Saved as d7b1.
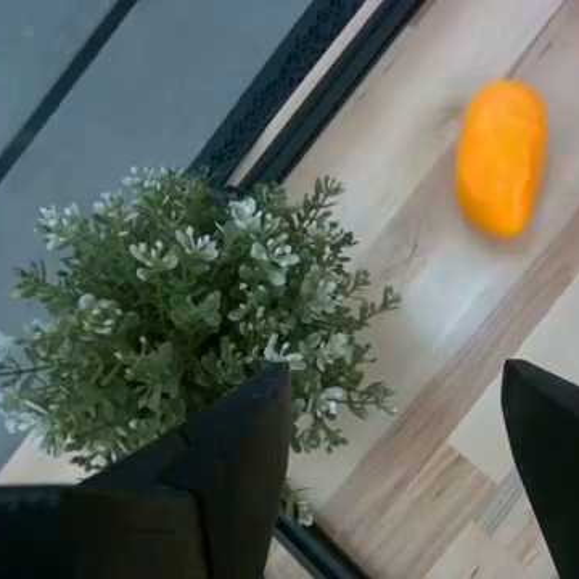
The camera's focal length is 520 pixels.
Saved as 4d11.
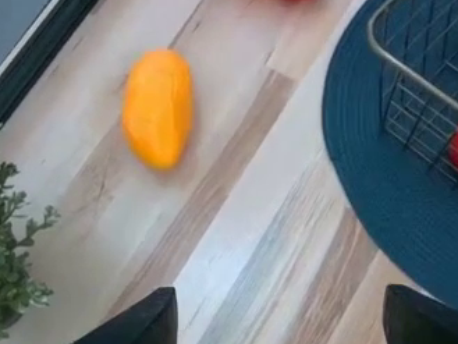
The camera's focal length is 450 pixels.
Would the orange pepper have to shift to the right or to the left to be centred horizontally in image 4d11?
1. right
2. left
1. right
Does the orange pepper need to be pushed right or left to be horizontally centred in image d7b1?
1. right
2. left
2. left
